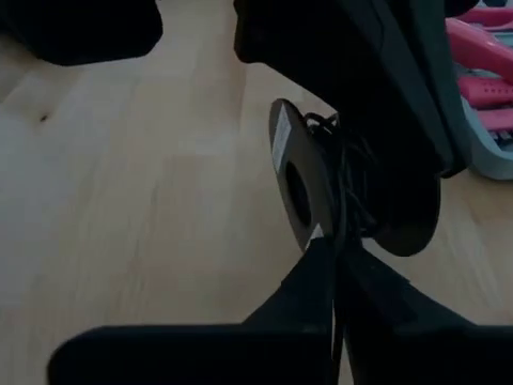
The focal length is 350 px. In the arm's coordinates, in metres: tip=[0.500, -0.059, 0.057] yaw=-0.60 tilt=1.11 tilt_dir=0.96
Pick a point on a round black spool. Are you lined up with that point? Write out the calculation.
Round black spool: at (324, 183)
Spot straight below the gripper: (333, 253)
Gap right in the image ~ -0.004 m
Gap up in the image ~ 0.016 m
Image right, in the arm's axes = (cos(yaw), sin(yaw)) = (cos(-0.60), sin(-0.60)) = (0.825, -0.565)
Image up, in the arm's axes = (-sin(yaw), cos(yaw)) = (0.565, 0.825)
Move = gap right * image right + gap up * image up = -0.004 * (0.825, -0.565) + 0.016 * (0.565, 0.825) = (0.006, 0.015) m
New position = tip + move = (0.500, -0.059) + (0.006, 0.015) = (0.506, -0.044) m
Length of the move = sqrt(0.006**2 + 0.015**2) = 0.016 m
Lined up (within 0.02 m)? 0.016 < 0.02, so yes
